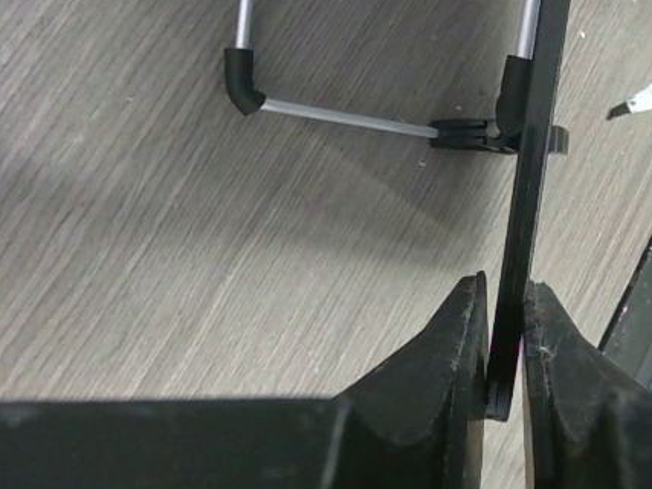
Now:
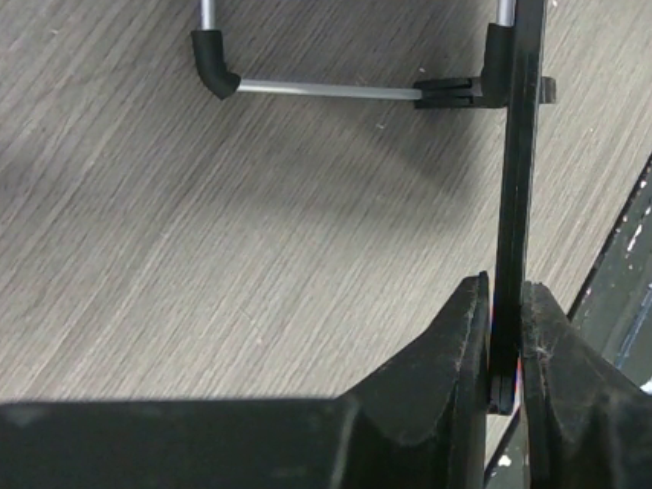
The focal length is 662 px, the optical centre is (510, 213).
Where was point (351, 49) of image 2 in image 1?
[393, 94]
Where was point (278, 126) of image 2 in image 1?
[328, 169]
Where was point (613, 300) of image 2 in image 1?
[649, 316]
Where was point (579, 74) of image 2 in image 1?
[608, 100]
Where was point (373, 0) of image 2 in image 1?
[411, 47]
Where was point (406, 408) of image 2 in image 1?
on the gripper
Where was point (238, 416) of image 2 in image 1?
on the gripper
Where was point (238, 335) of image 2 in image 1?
[297, 365]
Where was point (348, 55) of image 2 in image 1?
[390, 100]
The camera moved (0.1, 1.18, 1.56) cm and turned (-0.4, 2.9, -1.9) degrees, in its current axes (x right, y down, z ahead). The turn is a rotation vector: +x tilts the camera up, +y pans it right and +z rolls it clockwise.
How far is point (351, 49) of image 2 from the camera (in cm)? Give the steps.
Same point in image 1: (393, 94)
Lens distortion: small
Without the rotation = (393, 94) rotated by (0.4, -2.9, 1.9) degrees = (362, 84)
Shift in y = 84 - 49 = 35 px
Pixels from centre = 84 - 213 = -129 px
Depth = (focal length × move down - pixels from centre × move ahead) / shift = (662 × 1.18 - (-129) × 1.56) / 35 = (781.16 - (-201.24)) / 35 = 982.4 / 35 = 28.1 cm
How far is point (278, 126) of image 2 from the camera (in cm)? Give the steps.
Same point in image 1: (328, 169)
Lens distortion: small
Without the rotation = (328, 169) rotated by (0.4, -2.9, 1.9) degrees = (293, 157)
Shift in y = 157 - 126 = 31 px
Pixels from centre = 157 - 213 = -56 px
Depth = (focal length × move down - pixels from centre × move ahead) / shift = (662 × 1.18 - (-56) × 1.56) / 31 = (781.16 - (-87.36)) / 31 = 868.52 / 31 = 28.0 cm
